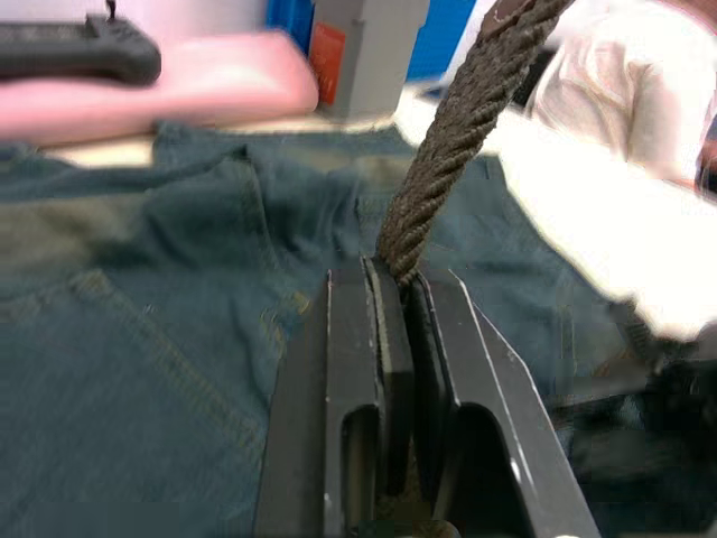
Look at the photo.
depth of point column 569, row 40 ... 96.8 cm
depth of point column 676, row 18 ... 86.3 cm
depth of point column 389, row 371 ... 6.2 cm
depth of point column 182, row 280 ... 26.4 cm
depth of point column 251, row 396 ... 21.4 cm
